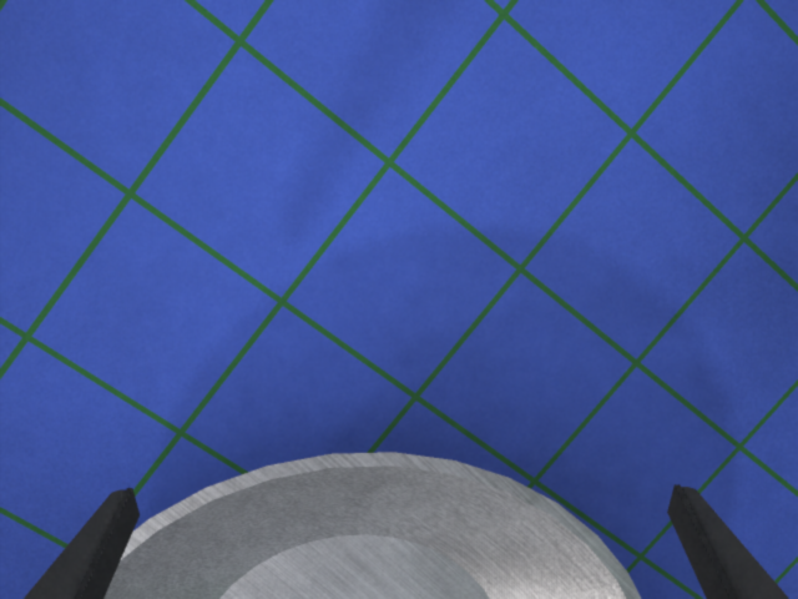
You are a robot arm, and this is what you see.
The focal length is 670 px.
What direction, left or right, puts the gripper in line with point <602, 55>? Tell me briefly. Right, I think.
Sideways move to line up with point <247, 127>, please. Tell me briefly. From here, 3 cm to the left.
What's the offset between my fingertips and point <135, 53>, per axis of my own frame? Tell me briefly. Roughly 5 cm to the left, 7 cm up and 5 cm forward.
What's the camera's distance to point <602, 55>? Tell me briefly. I'd say 15 cm.
Please report the up or down distance, in the wrist camera image, between the gripper's pointing line and point <247, 127>. Tell me briefly. Nudge it 6 cm up.
Going by the picture from the wrist, should the gripper shift up or shift down to point at point <602, 55>? Tell me briefly. Up, in the image.
